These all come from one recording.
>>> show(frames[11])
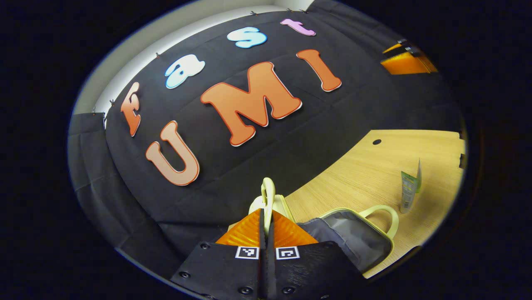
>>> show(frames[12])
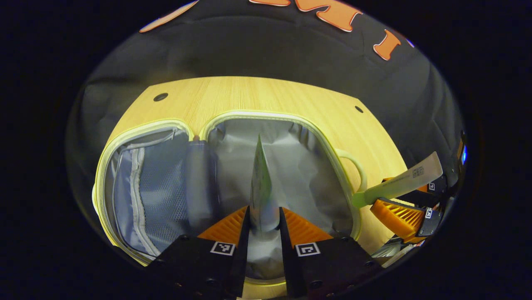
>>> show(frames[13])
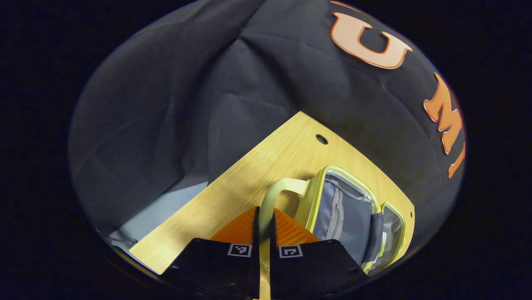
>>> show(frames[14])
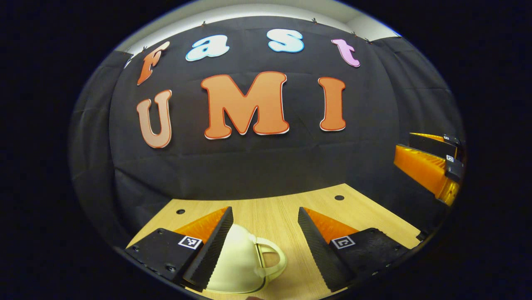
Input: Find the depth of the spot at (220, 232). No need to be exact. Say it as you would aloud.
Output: nine centimetres
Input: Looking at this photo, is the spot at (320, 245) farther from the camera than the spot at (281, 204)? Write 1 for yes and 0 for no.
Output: 0
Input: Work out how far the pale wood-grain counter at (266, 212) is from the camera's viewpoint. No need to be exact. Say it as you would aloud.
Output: fifty-eight centimetres
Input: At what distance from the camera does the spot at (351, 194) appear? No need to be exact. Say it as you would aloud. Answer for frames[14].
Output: sixty-one centimetres
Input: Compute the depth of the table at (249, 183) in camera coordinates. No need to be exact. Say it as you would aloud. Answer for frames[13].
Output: twenty-two centimetres
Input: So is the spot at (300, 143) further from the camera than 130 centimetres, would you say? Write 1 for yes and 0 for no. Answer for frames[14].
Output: 0
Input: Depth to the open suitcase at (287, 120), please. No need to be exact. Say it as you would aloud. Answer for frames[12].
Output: twenty-four centimetres
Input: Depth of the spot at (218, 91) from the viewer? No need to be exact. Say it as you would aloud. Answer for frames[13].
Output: fifty-three centimetres
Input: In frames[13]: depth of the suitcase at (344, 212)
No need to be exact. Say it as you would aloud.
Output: twenty-two centimetres
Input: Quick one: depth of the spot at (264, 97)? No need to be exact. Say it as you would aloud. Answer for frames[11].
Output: fifty-five centimetres
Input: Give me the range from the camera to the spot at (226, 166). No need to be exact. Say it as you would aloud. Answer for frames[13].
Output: eighty-seven centimetres
